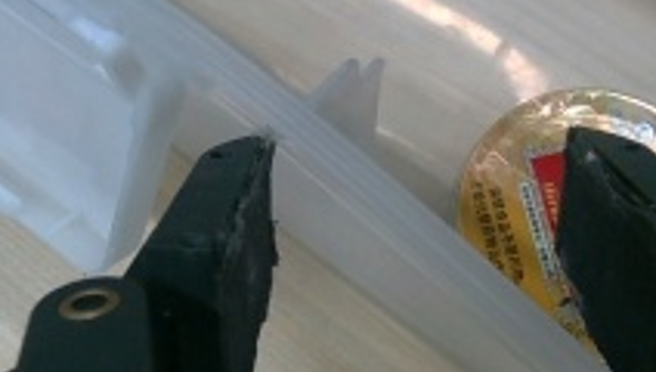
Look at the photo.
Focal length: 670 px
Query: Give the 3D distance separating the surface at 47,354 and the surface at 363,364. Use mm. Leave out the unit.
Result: 130
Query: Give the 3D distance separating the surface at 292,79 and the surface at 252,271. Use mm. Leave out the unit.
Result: 130
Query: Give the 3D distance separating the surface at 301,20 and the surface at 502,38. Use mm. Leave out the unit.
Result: 64
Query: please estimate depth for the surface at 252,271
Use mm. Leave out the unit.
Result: 85
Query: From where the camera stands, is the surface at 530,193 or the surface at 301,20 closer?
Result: surface at 530,193
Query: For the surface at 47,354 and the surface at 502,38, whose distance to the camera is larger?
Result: surface at 502,38
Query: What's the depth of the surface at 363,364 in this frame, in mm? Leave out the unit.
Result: 185
